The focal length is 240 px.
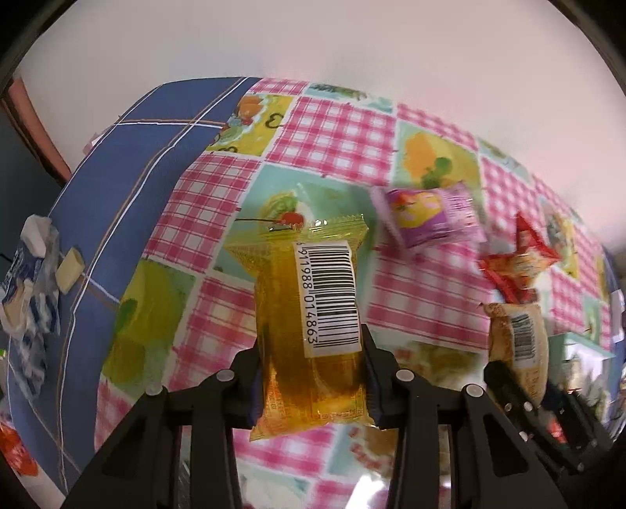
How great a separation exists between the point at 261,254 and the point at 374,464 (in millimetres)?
167

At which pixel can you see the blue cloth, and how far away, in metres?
[129, 165], 0.216 metres

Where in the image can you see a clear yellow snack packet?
[309, 313]

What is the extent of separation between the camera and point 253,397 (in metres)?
0.070

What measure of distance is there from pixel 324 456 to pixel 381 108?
1.203 ft

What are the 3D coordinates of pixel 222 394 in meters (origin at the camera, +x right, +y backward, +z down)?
(-0.029, -0.066, 0.040)

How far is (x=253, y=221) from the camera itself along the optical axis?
0.192m

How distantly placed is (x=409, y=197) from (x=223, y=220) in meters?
0.150

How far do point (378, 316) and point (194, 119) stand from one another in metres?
0.320

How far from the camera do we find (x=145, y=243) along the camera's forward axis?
0.179 meters

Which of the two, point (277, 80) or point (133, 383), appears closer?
point (133, 383)

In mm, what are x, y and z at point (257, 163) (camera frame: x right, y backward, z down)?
(-54, -216, -104)

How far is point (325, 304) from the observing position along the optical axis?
9.0 cm

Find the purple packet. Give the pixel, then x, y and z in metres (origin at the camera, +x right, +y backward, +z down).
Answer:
(427, 217), at (0.085, -0.161, -0.038)

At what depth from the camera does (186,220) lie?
0.188m

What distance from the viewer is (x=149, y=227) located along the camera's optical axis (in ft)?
0.608

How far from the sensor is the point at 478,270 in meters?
0.189

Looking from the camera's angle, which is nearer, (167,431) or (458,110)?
(167,431)

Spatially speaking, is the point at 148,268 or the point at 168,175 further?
the point at 168,175

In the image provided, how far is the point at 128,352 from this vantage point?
0.471ft
